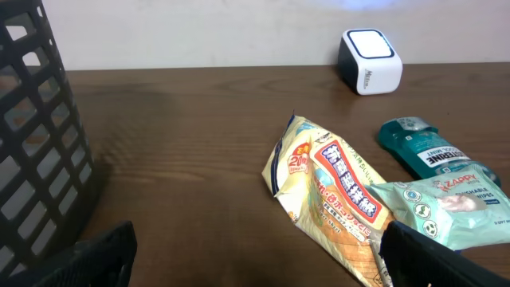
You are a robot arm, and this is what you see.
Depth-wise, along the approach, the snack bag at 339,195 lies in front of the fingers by 11.6cm.
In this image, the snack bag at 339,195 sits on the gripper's right.
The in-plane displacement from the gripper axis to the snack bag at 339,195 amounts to 7.4cm to the right and 7.1cm down.
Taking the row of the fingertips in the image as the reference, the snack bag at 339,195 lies above it.
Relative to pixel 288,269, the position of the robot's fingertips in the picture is higher.
